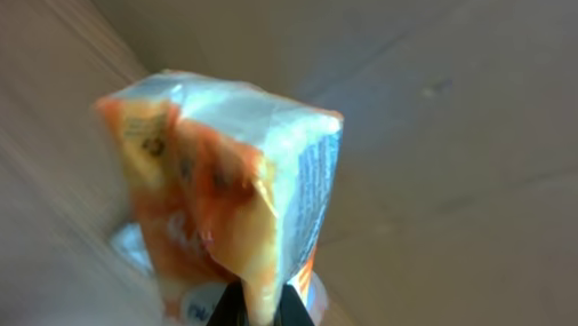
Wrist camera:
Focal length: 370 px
**From where this photo was taken, how far away is the spot at (351, 28), in meters? Roughly is fine.**
0.28 m

**What's the depth to the spot at (289, 23), in meters? Roughly is fine.**
0.30 m

**What's the camera's distance to the spot at (48, 149), in meters? Roughly is fine.**
0.28 m

**What is the depth value of the spot at (379, 182), in meters? Roughly is fine.**
0.34 m

